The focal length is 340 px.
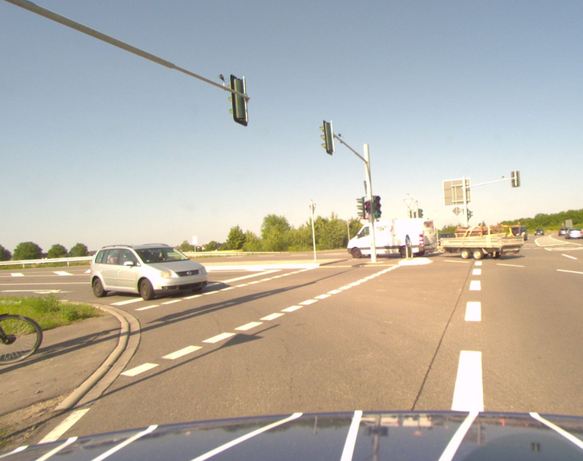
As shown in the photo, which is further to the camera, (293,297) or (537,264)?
(537,264)

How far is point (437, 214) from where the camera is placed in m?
29.1

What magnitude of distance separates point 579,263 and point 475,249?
422 cm

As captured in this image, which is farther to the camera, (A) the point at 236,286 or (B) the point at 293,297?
(A) the point at 236,286

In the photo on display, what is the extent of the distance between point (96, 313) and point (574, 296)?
11904 millimetres

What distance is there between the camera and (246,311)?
844cm

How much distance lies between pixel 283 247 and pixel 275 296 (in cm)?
3992

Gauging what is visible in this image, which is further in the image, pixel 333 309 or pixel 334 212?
pixel 334 212

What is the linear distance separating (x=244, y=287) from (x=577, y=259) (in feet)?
48.3

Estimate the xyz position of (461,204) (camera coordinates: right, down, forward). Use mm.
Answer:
(14852, -2301, 27393)

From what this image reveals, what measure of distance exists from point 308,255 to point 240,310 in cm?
1990

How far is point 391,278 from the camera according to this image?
11.6 metres

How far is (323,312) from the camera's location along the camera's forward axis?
7433mm

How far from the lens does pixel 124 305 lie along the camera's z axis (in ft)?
36.0

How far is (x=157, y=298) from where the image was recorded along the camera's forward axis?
11.5 metres

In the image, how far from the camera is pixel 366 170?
56.1 ft

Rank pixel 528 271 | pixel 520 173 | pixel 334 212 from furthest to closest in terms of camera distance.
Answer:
pixel 334 212 > pixel 520 173 > pixel 528 271

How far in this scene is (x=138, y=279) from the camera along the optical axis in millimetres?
10721

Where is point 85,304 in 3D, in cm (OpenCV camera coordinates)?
(-621, 232, 1219)

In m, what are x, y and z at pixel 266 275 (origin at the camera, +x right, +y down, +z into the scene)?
(-0.95, 2.02, 15.90)

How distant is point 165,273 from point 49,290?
9822 millimetres

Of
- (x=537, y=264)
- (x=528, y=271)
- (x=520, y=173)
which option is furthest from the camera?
(x=520, y=173)

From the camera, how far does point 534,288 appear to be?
7.81 m
